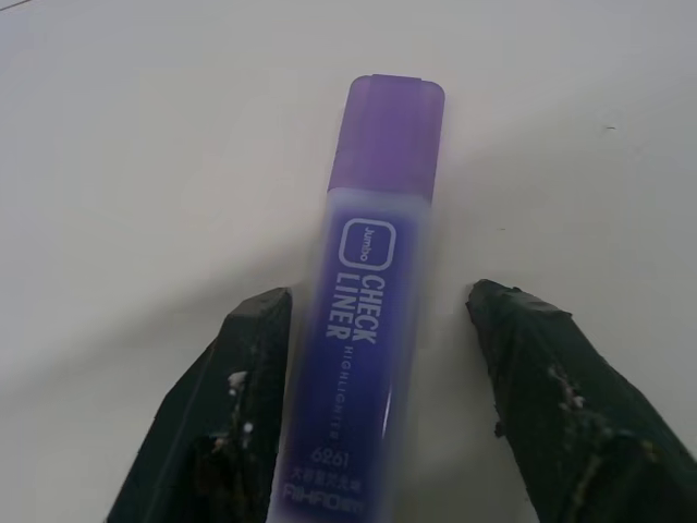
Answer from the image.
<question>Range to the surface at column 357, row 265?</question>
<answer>That's 0.090 m.</answer>
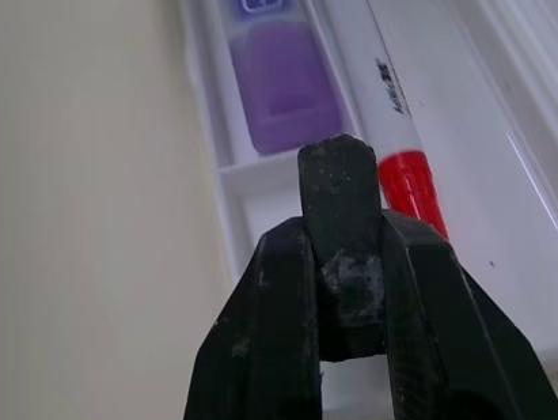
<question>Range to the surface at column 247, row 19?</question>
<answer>That's 0.158 m.</answer>
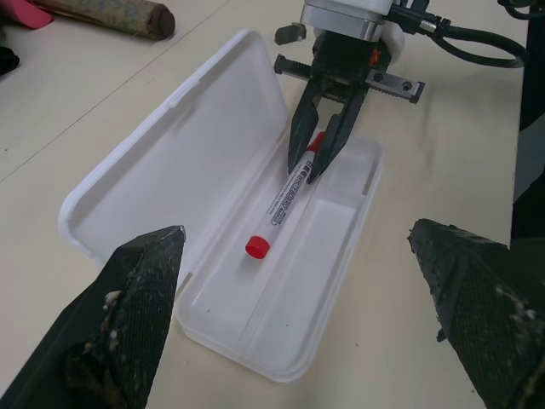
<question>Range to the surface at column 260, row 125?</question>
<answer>That's 0.275 m.</answer>
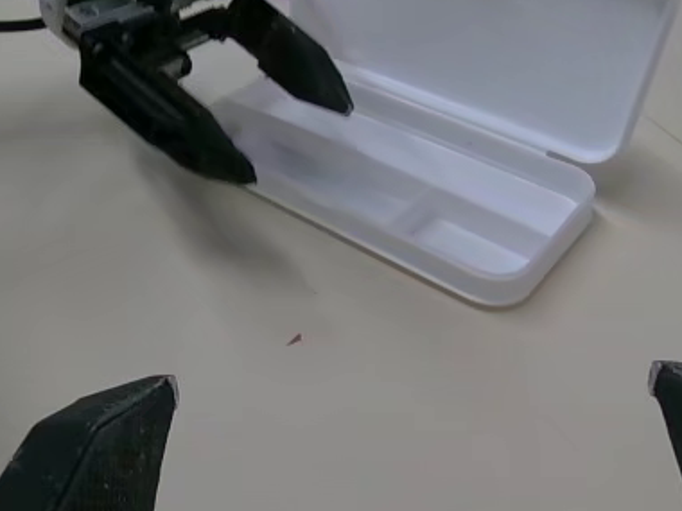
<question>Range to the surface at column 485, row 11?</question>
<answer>That's 0.339 m.</answer>
